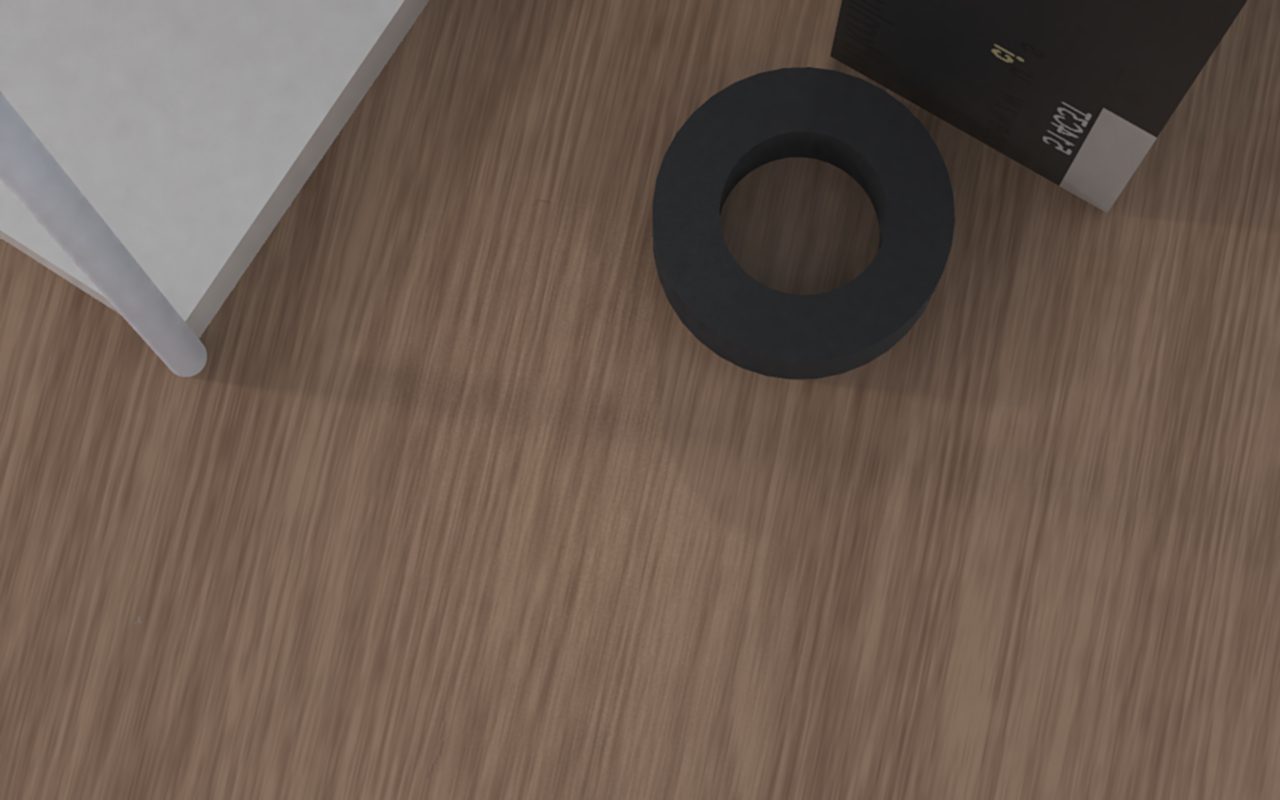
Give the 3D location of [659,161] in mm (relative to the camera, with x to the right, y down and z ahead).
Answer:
(4, -47, 558)

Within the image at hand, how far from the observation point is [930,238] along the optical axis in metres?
0.536

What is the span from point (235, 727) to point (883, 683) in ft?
0.407

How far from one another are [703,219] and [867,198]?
3.9cm

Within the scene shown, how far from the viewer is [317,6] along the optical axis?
21.54 inches

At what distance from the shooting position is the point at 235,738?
539 mm

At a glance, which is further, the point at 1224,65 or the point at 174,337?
the point at 1224,65

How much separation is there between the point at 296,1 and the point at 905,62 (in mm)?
118

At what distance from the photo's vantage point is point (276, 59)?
21.46 inches

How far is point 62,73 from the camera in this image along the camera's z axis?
54.5 centimetres

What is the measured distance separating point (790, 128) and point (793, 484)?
0.225 feet

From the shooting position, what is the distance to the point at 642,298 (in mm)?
553

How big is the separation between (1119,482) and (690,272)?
9.3cm

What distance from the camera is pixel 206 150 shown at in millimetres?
542

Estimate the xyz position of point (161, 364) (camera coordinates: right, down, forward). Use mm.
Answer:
(-93, -7, 552)

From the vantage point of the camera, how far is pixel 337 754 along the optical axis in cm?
53.8

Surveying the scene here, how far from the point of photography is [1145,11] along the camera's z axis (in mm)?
451

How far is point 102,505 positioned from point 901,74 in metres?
0.176

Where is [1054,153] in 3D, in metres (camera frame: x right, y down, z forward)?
(0.079, -0.047, 0.540)
